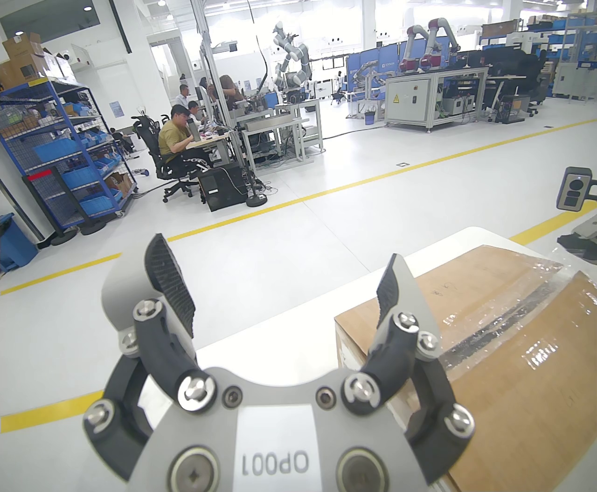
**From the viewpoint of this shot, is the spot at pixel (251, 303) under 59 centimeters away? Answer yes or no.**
No.

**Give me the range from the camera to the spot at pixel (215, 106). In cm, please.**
339.8 centimeters.

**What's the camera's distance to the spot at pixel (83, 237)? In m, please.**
2.659 meters.

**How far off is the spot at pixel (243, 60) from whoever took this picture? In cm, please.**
484.8 centimeters.

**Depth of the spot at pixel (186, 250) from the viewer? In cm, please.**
204.9 centimeters.

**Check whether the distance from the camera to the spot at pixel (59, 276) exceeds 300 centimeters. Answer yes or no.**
No.

